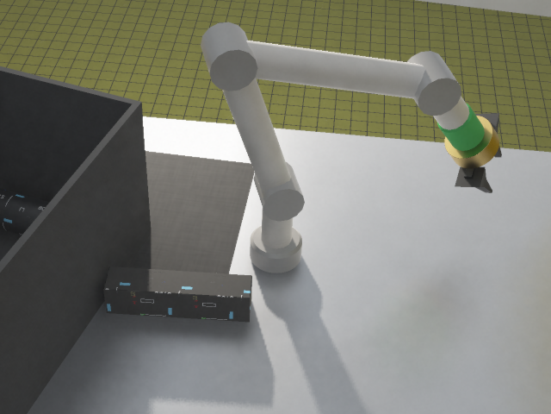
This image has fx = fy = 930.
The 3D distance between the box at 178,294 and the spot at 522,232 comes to twenty inches.
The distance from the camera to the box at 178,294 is forty-five inches.
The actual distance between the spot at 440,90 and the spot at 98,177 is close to sixteen inches.
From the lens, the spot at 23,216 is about forty-eight inches away.
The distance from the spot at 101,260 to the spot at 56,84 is nine inches.
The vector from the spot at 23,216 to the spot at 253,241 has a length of twelve inches.
